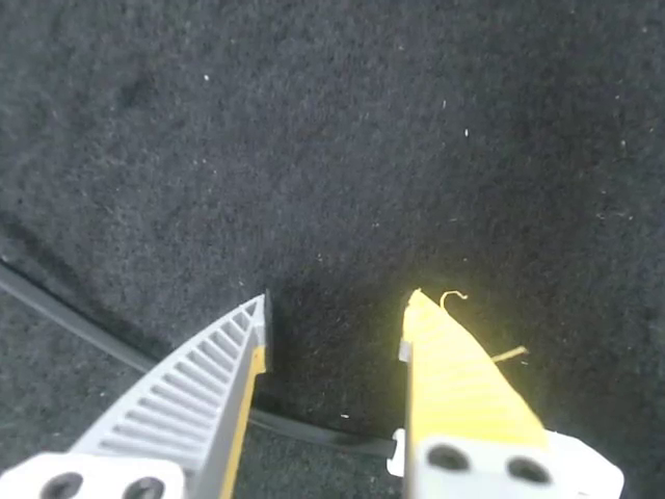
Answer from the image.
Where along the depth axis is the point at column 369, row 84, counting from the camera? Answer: 12.6 centimeters
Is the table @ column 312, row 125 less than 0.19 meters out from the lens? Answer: yes
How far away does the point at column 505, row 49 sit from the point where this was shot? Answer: 12.9 centimeters
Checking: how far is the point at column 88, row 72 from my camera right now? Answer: 11.9 centimeters
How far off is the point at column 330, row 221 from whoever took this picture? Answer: 12.7 centimeters
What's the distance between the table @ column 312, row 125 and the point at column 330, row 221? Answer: 2.6 centimeters
